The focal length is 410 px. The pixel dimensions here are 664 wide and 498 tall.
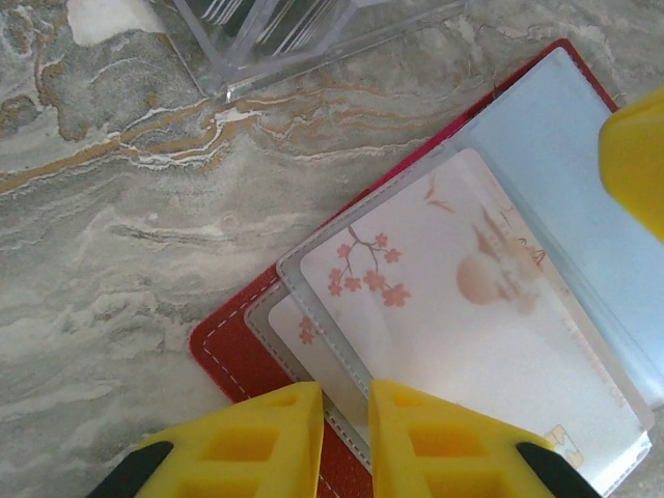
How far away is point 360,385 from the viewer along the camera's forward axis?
9.3cm

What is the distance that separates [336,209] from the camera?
0.108m

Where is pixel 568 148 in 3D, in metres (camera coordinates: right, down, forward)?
(0.071, -0.031, 0.124)

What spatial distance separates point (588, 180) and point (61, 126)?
142 millimetres

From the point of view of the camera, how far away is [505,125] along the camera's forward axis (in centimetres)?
12.1

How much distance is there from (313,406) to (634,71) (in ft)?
0.584

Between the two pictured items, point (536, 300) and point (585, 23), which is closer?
point (536, 300)

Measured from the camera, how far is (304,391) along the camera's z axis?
0.082m

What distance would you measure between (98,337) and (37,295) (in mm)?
15

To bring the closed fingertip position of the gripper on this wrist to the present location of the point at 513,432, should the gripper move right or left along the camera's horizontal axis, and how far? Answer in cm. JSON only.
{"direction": "right", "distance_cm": 2.7}

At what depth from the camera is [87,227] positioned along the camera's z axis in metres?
0.088

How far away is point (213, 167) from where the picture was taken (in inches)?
3.89

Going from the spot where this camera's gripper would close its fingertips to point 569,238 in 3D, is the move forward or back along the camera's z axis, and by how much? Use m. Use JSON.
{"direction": "forward", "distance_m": 0.023}

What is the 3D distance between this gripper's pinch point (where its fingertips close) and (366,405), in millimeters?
6

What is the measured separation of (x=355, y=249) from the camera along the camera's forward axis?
97 mm

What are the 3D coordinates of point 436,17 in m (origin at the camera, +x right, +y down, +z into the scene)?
(0.032, -0.075, 0.130)

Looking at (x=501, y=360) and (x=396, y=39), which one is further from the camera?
(x=396, y=39)

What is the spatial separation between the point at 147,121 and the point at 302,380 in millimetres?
71

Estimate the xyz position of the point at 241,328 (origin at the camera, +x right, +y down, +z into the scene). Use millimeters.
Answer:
(-22, 18, 93)

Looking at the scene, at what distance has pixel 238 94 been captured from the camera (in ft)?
0.342

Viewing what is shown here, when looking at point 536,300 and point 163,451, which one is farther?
point 536,300

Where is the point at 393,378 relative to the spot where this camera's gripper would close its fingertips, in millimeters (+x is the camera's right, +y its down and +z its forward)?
(12, -5, 1)

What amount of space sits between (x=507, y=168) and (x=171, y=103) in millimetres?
91

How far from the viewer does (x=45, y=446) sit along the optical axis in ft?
0.259

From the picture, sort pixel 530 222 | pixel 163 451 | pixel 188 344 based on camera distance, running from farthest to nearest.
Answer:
pixel 530 222
pixel 188 344
pixel 163 451

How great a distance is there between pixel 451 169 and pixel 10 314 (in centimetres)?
10.3

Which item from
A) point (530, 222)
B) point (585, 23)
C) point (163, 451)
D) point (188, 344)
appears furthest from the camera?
point (585, 23)
